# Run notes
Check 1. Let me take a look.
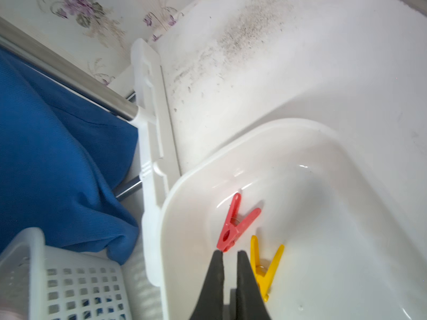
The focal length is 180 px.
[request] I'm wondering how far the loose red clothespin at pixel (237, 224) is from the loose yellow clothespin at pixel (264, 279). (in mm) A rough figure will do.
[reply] About 51 mm.
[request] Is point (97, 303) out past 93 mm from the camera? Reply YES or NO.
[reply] YES
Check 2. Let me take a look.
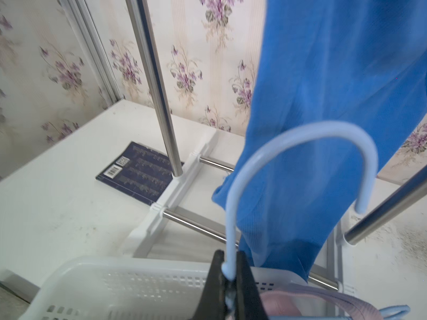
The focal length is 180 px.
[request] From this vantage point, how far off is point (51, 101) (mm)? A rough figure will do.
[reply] It's about 595 mm away.
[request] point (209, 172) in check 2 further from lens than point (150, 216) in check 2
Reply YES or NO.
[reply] YES
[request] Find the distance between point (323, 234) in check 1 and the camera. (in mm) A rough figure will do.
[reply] The camera is 147 mm from point (323, 234) in check 1.
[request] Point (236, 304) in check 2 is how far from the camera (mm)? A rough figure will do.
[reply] Roughly 72 mm.
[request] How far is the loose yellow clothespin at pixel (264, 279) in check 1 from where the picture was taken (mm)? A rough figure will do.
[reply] It's roughly 154 mm from the lens.
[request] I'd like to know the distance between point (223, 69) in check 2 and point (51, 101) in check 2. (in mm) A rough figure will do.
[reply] 534 mm or so.
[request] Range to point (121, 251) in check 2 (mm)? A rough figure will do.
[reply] Maybe 324 mm.
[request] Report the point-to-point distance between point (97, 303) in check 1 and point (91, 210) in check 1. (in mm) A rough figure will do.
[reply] roughly 90 mm
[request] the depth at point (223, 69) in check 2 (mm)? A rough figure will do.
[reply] Depth: 529 mm.
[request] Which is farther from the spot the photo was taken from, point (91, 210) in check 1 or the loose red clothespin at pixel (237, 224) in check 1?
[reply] Probably point (91, 210) in check 1.
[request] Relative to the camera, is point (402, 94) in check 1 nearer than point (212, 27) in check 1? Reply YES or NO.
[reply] YES
